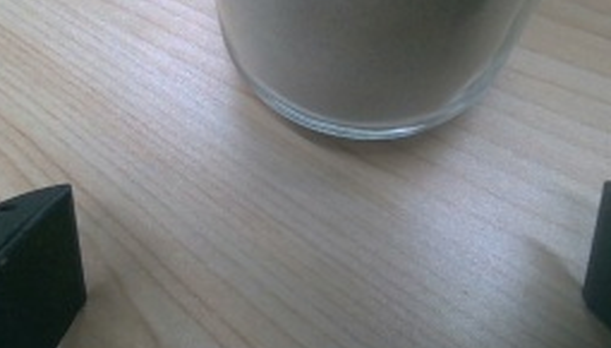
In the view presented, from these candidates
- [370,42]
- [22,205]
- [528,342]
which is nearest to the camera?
[22,205]

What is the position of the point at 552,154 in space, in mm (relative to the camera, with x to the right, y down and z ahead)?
(67, -5, 145)

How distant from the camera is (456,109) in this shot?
0.441ft

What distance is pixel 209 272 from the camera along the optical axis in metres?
0.126

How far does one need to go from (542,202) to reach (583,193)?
0.012m

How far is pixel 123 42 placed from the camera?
156mm

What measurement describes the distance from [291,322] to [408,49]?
0.066 metres

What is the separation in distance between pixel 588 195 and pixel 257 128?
0.089 meters

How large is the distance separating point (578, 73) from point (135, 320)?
5.59 inches

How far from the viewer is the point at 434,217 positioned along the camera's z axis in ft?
0.444

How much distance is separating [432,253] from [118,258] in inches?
3.05

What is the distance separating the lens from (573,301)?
5.00 inches

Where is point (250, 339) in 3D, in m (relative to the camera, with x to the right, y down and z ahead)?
(-0.013, 0.038, 0.120)

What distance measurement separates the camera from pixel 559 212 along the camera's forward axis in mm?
137

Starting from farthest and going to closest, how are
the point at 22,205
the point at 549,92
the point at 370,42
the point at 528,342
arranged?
the point at 549,92 → the point at 528,342 → the point at 370,42 → the point at 22,205

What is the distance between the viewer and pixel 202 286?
0.408ft

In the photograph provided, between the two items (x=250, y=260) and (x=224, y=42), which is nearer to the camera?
(x=250, y=260)

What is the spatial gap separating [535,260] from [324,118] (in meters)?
0.063

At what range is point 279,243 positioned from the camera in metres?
0.130

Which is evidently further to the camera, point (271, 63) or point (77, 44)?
point (77, 44)

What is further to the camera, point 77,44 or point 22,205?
point 77,44

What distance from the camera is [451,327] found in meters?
0.123

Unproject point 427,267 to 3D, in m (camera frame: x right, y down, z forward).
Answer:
(0.030, 0.023, 0.129)
